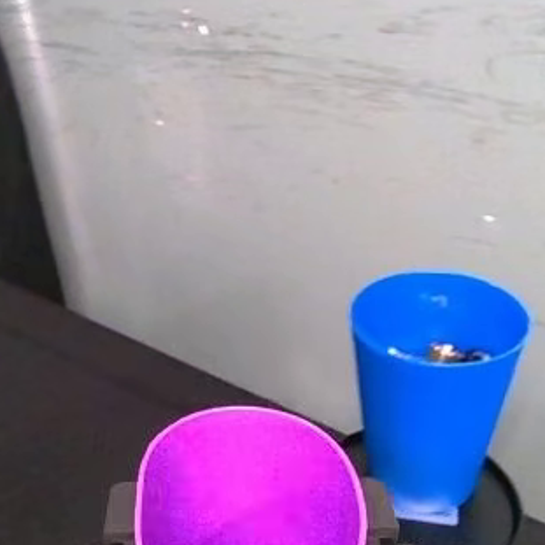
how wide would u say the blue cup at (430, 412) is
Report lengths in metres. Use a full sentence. To grasp the blue cup at (430, 412), the gripper must open about 0.050 meters.
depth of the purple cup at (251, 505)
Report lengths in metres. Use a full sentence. From the viewpoint of this photo, the purple cup at (251, 505) is 0.172 meters away.
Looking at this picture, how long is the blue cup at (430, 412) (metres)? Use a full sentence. The estimated length of the blue cup at (430, 412) is 0.094 meters.
